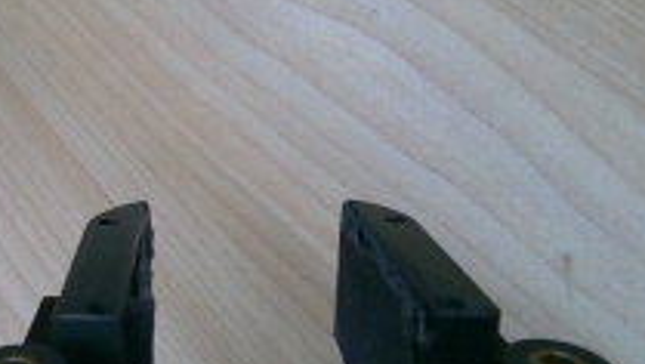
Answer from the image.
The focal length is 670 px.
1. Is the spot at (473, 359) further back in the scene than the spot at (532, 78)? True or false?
false
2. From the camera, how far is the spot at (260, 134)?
Roughly 16.9 cm from the viewpoint.
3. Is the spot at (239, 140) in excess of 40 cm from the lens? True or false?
false
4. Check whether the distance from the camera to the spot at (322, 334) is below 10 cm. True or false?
false
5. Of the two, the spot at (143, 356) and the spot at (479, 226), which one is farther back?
I'd go with the spot at (479, 226).
